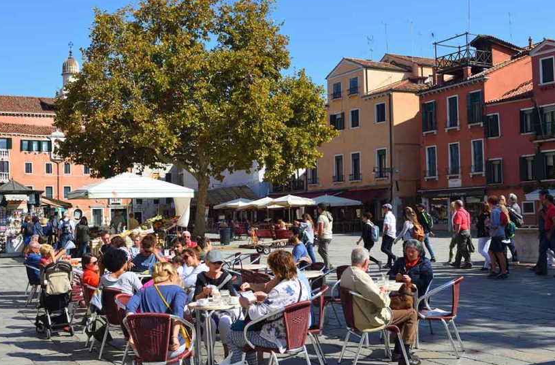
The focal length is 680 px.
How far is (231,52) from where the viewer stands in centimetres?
2454

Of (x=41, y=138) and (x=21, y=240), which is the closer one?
(x=21, y=240)

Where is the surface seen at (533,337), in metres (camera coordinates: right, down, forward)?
(2.85, 1.73, 7.60)

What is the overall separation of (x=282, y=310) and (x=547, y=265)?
9.93m

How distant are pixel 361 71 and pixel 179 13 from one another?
22.7 m

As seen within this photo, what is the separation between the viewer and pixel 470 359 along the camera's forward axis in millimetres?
6653

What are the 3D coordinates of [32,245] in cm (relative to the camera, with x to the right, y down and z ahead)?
(-397, 102, 1092)

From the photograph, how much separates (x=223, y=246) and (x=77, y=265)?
1775cm

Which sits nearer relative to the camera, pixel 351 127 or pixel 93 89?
pixel 93 89

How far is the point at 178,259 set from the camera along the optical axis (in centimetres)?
826

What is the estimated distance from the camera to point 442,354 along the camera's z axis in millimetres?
6918

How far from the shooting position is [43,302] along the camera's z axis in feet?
28.0

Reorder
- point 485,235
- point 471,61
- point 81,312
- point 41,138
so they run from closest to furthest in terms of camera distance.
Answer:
1. point 81,312
2. point 485,235
3. point 471,61
4. point 41,138

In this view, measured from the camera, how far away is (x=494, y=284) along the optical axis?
12549 mm

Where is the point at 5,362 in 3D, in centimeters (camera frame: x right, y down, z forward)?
(-283, 187, 698)

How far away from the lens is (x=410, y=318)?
6456mm

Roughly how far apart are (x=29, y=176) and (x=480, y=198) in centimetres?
4643

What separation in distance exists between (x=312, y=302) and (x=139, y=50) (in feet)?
62.0

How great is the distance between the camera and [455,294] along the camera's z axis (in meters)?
6.77

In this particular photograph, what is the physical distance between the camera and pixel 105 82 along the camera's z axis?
77.0ft

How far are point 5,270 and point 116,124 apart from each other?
7.02 metres

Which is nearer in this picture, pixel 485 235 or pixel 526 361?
pixel 526 361

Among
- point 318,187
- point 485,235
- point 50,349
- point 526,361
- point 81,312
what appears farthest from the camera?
point 318,187
